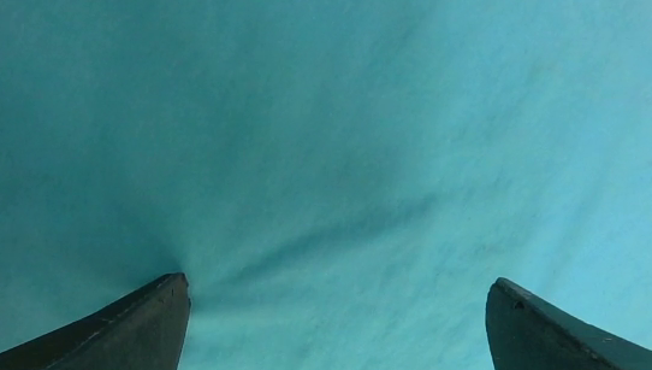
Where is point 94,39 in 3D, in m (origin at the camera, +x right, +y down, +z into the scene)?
(-0.054, -0.034, 0.125)

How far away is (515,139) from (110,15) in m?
0.139

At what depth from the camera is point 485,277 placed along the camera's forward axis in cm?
20.7

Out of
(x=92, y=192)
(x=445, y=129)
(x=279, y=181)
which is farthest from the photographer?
(x=445, y=129)

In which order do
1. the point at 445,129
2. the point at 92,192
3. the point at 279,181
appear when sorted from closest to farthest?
the point at 92,192 < the point at 279,181 < the point at 445,129

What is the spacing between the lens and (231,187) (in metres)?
0.150

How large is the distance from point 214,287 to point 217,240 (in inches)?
0.61

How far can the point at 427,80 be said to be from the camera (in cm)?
16.8

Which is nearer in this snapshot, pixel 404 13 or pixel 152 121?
pixel 152 121

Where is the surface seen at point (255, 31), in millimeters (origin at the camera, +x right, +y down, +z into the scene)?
(-19, -40, 141)

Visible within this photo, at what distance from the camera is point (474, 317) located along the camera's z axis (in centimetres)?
21.2

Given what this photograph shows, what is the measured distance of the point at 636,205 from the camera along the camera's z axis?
23.7 cm

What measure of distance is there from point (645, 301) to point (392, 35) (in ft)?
0.699

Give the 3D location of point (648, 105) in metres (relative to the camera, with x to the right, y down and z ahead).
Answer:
(0.137, -0.033, 0.220)

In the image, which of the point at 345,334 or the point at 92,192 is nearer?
the point at 92,192

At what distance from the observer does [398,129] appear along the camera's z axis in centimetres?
16.9

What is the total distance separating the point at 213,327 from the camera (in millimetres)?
161

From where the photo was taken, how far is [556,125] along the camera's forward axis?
19.9cm

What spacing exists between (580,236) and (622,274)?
0.151ft

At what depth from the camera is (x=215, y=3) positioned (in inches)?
5.29

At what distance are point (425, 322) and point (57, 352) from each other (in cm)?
14.3

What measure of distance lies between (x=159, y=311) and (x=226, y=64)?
0.216 feet

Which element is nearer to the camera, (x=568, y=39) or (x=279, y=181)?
(x=279, y=181)
